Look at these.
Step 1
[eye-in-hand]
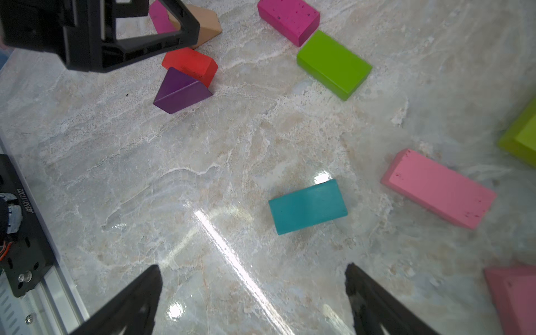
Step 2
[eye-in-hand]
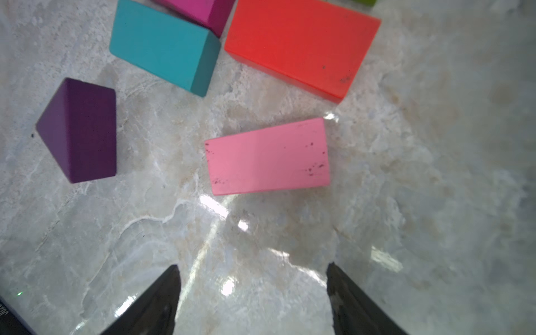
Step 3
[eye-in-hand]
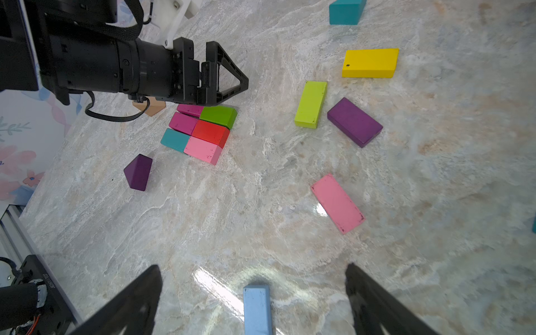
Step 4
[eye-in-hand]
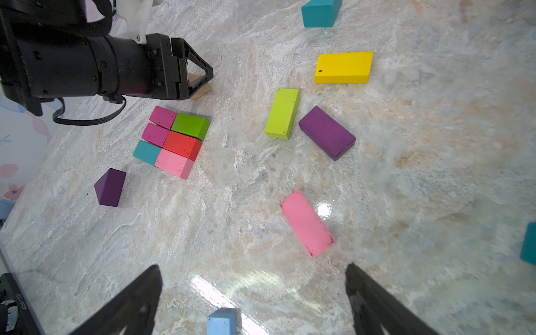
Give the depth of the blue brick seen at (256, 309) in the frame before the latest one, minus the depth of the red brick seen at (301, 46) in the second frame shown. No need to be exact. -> 13 cm
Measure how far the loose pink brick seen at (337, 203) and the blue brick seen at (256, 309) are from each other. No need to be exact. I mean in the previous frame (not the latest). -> 14 cm
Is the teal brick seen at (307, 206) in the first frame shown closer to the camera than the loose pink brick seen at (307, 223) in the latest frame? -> yep
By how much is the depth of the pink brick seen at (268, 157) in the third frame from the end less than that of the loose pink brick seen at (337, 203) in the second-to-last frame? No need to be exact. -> 12 cm
